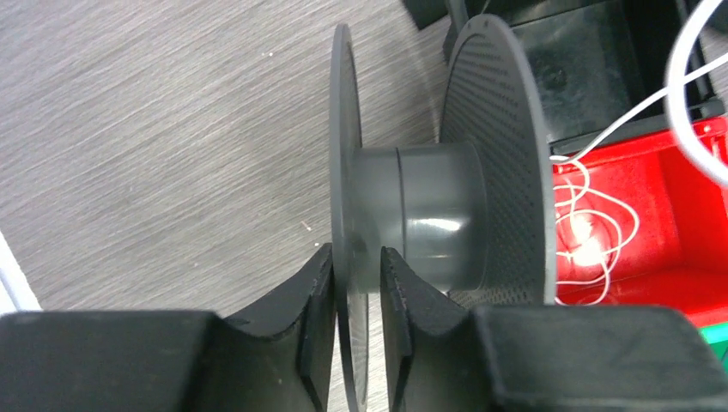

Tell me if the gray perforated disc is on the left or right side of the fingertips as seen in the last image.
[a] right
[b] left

[a] right

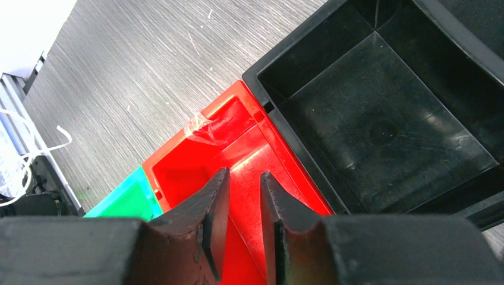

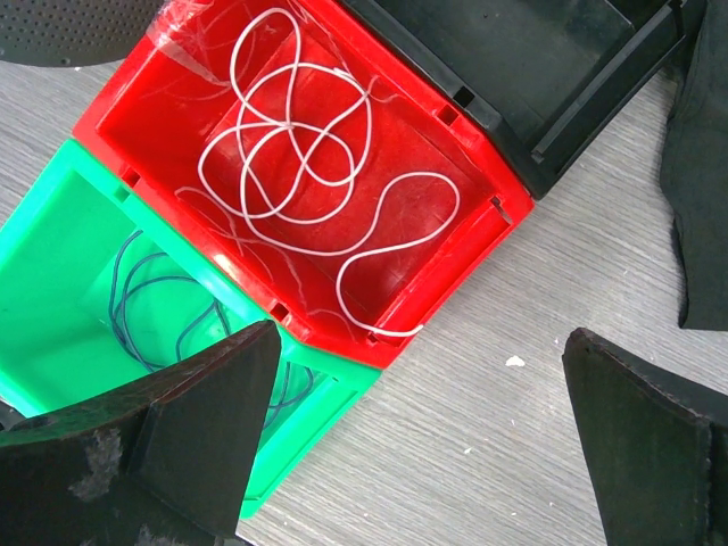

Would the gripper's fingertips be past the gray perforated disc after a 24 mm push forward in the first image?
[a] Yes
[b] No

[b] No

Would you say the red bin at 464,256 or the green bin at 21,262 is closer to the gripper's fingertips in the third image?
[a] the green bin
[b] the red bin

[b] the red bin

